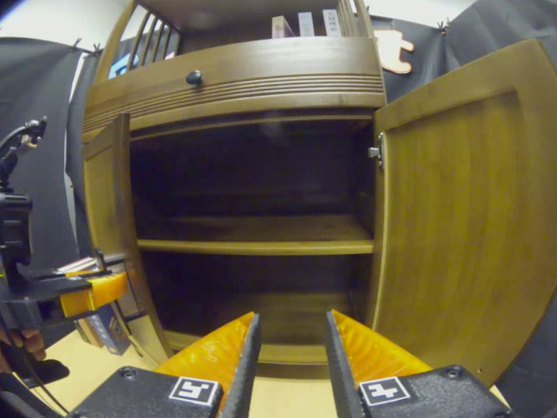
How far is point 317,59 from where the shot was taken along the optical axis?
0.321 meters

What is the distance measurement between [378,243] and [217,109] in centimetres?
33.3

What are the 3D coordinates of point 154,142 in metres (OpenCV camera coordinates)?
(-0.245, -0.149, 0.444)

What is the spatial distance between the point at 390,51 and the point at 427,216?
108.4 centimetres

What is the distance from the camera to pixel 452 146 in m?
0.171

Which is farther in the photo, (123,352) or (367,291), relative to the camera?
(123,352)

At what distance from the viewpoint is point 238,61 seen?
33.5cm

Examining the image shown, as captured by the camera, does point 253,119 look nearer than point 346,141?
Yes

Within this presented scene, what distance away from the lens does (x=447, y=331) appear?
17.0 centimetres

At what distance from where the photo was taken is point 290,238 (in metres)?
0.437

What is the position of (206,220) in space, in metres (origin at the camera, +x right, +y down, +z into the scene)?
(-0.181, 0.031, 0.621)

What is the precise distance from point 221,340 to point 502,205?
0.190 metres

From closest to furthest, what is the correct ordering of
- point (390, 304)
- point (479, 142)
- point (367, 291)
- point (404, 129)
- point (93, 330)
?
point (479, 142) < point (404, 129) < point (390, 304) < point (367, 291) < point (93, 330)

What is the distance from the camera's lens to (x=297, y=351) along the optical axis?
481 millimetres

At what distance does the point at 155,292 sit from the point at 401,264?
63.7 cm

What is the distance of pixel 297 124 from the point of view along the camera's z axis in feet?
1.317

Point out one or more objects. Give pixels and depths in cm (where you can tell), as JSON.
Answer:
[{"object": "round knob", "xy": [193, 78], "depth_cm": 33.1}, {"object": "wooden shelf", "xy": [258, 244], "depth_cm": 41.0}, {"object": "light floor", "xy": [290, 416]}]

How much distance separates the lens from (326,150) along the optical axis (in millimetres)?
652
